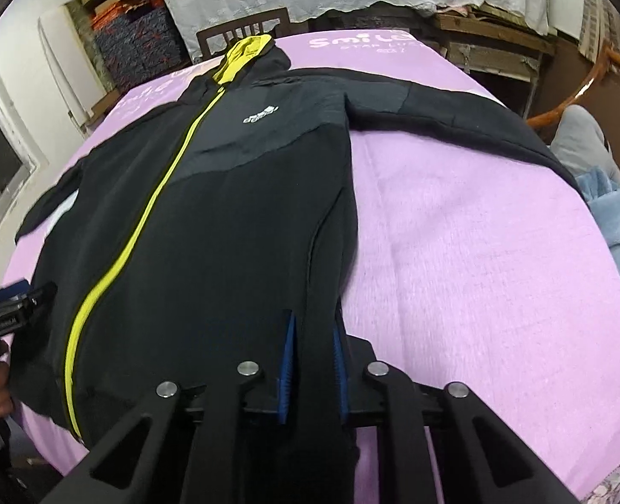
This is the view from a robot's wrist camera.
The vector from the white logo at column 263, row 114 to the spot at column 264, row 40 has a length of 0.336m.
The vector from the yellow-green zip at column 143, row 218 to the spot at column 239, row 126 has a length of 0.138m.
The vector from the spot at column 390, row 462 to the spot at column 511, row 181 has a length of 0.219m.
The vector from the spot at column 513, row 155 to the spot at column 523, row 345 has a length of 0.178m.
The estimated depth of the spot at column 523, row 345 from the camera is 0.101m.
The camera is separated from the white logo at column 263, row 114 by 0.253m.
Comparing the spot at column 511, row 181 with the yellow-green zip at column 143, row 218, the nearer to the camera is the spot at column 511, row 181.
The spot at column 293, row 53 is at a depth of 0.439m.
